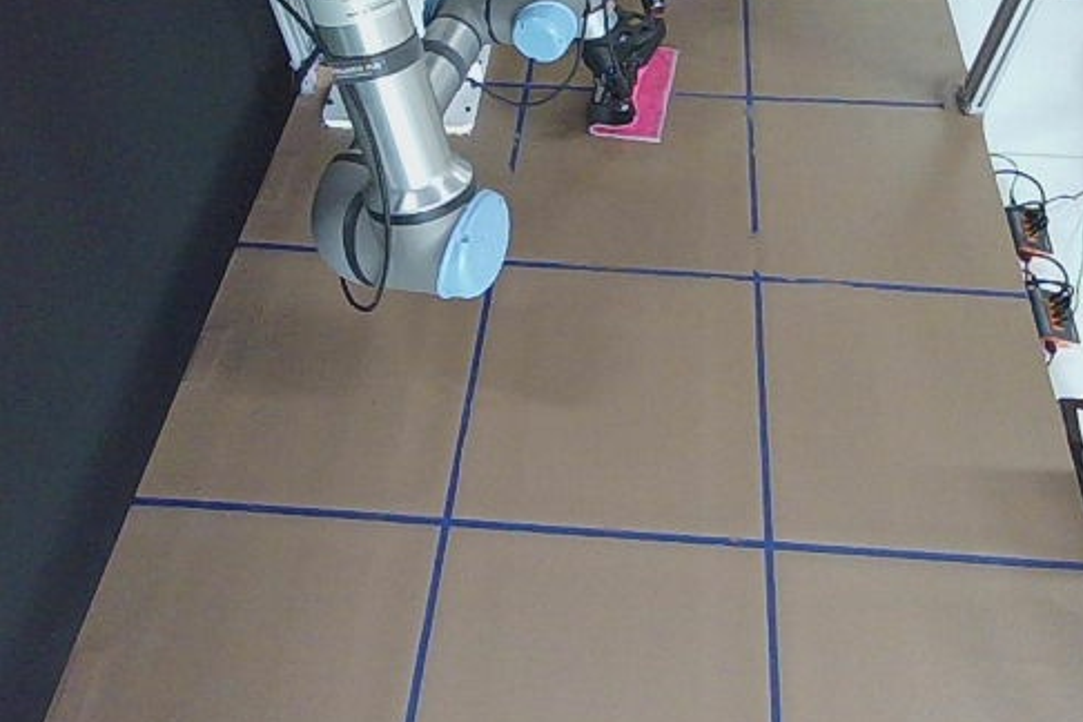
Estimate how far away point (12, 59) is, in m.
0.86
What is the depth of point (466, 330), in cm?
118.9
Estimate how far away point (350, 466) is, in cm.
106.9
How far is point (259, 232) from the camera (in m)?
1.29
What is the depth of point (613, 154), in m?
1.40
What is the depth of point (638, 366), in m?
1.16
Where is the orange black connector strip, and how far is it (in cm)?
(1052, 310), 128.5 cm
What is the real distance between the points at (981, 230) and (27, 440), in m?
1.34
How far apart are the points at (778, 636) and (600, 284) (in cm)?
53.9
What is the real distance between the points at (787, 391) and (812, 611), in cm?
29.2
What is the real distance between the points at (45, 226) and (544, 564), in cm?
70.3
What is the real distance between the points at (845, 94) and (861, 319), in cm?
49.1
